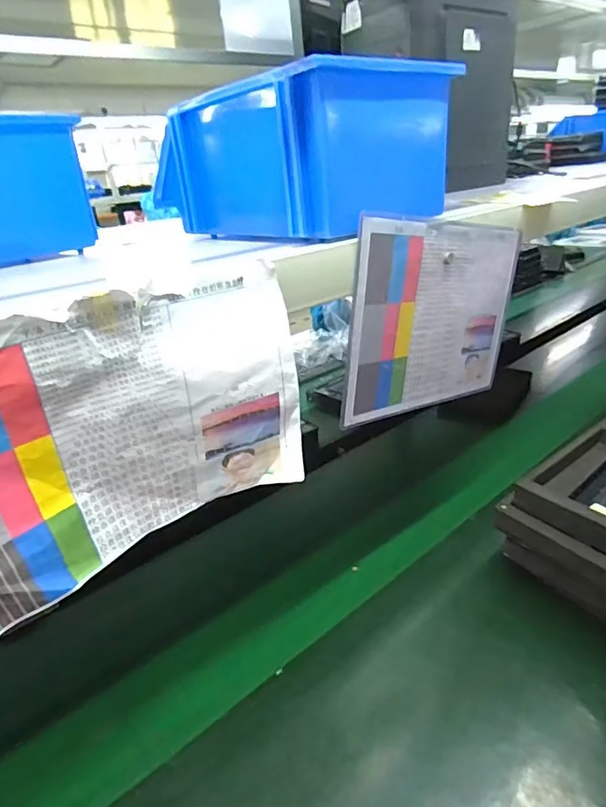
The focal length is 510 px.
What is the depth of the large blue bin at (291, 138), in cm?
57.9
